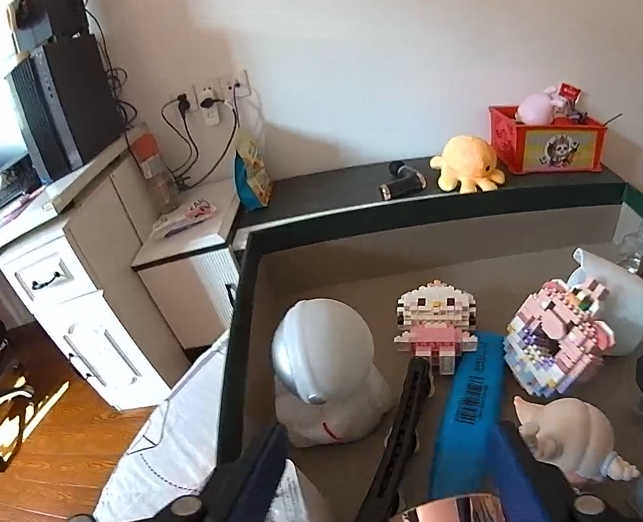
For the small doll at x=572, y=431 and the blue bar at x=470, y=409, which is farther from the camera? The blue bar
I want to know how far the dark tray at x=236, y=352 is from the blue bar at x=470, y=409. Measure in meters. 0.111 m
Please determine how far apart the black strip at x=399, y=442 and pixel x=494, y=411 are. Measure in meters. 0.047 m
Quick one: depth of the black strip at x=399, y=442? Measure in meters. 0.153 m
